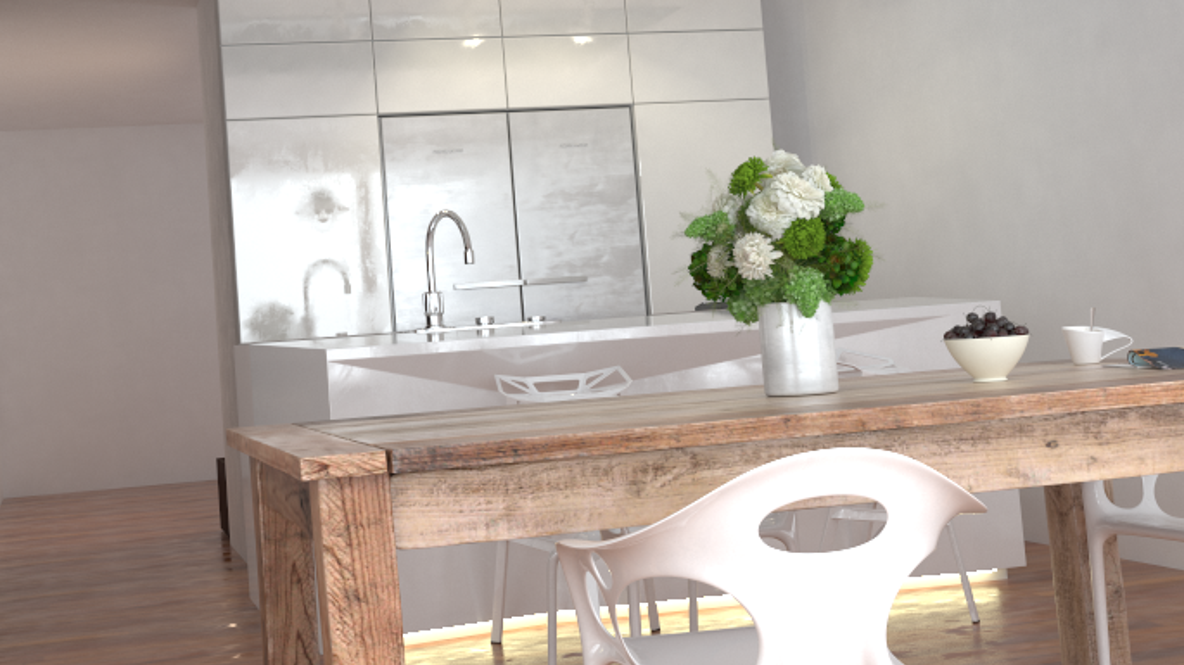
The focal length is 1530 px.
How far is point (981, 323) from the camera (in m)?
2.734
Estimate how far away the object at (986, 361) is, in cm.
277.8
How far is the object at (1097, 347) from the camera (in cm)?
315.1
